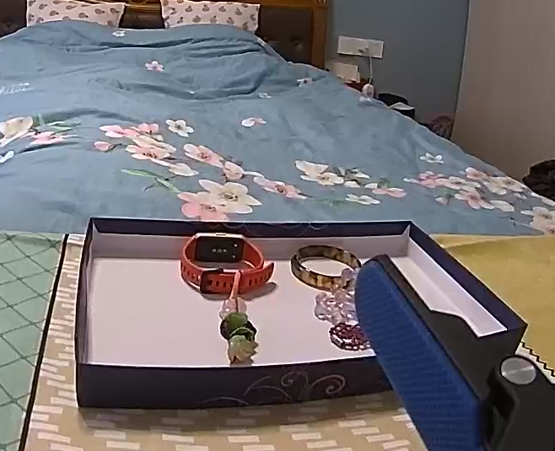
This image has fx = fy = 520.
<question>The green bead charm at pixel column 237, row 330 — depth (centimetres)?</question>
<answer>Its depth is about 33.9 centimetres.</answer>
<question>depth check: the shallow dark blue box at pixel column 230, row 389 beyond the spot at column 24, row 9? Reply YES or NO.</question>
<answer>NO.</answer>
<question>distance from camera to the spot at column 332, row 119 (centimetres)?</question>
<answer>Roughly 145.0 centimetres from the viewpoint.</answer>
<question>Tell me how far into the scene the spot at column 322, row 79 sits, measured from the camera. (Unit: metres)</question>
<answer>Depth: 1.997 metres.</answer>
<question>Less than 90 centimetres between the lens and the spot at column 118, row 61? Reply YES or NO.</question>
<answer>NO.</answer>
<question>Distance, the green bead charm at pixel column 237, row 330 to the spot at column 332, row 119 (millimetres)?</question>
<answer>About 1182 millimetres, straight-line.</answer>
